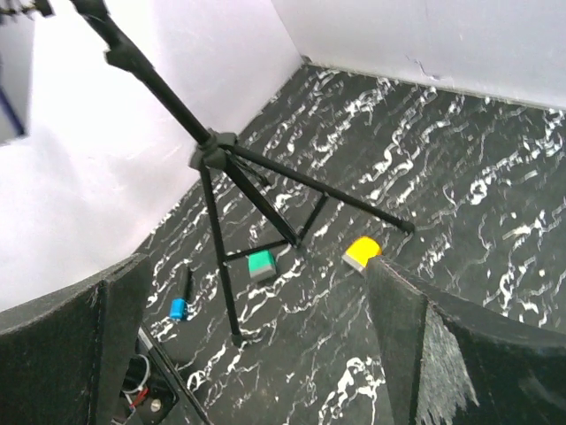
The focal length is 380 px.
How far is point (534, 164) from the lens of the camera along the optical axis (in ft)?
1.85

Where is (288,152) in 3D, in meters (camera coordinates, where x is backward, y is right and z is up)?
(-0.826, 0.012, 0.128)

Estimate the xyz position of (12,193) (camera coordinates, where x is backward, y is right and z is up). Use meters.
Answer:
(-0.702, -0.505, 0.035)

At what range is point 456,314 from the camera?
8.5 cm

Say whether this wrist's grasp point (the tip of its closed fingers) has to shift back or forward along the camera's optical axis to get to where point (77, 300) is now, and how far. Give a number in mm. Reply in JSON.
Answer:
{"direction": "back", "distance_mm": 55}

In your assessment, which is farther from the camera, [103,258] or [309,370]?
[103,258]

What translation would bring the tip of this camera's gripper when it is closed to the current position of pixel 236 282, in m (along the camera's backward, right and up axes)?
(-0.548, -0.074, -0.108)

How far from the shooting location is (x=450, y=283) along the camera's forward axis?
1.729ft

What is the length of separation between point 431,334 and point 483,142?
0.63 m

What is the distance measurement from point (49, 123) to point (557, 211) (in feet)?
2.75

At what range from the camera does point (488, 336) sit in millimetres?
68

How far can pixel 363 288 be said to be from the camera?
0.58 m

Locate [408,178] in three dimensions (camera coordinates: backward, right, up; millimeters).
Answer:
(-652, 211, 57)

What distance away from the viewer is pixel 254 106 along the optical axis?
3.161 feet

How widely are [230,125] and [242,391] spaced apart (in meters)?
0.61

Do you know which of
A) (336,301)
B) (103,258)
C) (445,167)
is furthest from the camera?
(103,258)

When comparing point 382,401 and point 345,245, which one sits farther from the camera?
point 345,245

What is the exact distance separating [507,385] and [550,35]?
0.65m

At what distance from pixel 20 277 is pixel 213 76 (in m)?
0.59

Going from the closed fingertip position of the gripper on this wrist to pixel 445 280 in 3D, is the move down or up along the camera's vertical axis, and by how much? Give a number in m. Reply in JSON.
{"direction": "down", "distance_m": 0.075}

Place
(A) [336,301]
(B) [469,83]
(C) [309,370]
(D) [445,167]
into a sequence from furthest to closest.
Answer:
1. (B) [469,83]
2. (D) [445,167]
3. (A) [336,301]
4. (C) [309,370]

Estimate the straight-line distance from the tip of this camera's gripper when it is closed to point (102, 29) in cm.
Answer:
29.4

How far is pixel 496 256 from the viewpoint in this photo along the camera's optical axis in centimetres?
51.9

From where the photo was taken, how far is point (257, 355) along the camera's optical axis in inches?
23.52

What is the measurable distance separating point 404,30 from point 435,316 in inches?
29.42

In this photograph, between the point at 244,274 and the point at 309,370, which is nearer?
the point at 309,370

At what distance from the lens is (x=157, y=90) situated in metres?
0.39
